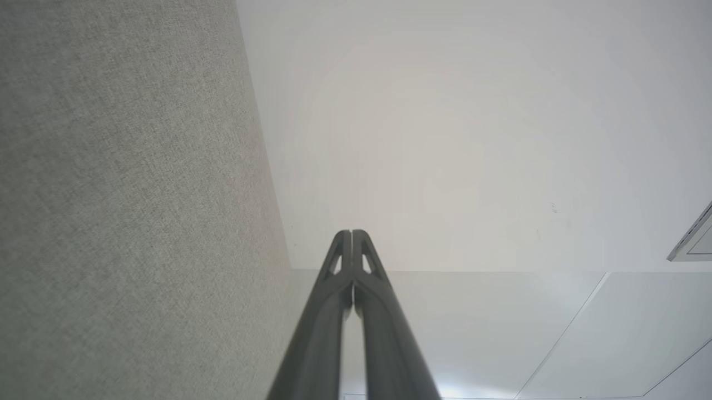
Input: How far back from the lens is the surface at column 126, row 194?
Output: Around 0.155 m.
Input: How far back from the lens is the surface at column 60, row 205?
Output: Around 0.121 m.
Input: How far back from the lens is the surface at column 198, row 35?
Output: Around 0.231 m.
